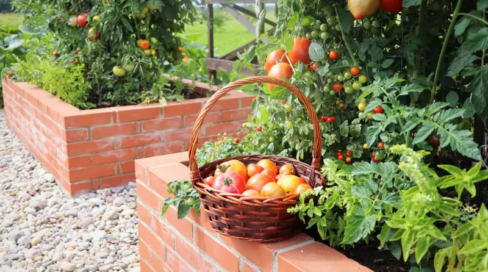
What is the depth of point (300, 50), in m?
1.659
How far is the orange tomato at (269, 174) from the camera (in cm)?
153.5
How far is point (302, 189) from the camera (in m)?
1.367
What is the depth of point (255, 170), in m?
1.549
